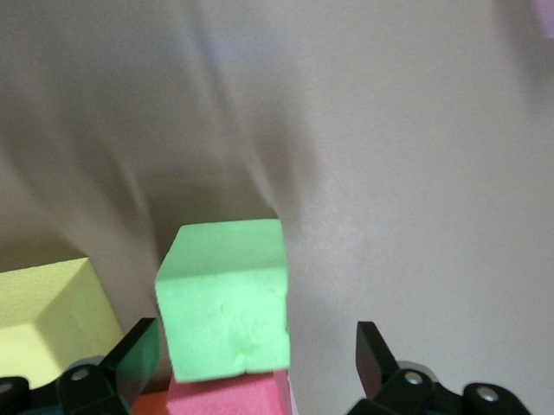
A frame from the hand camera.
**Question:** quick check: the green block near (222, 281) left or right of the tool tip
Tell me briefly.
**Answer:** Easy: left.

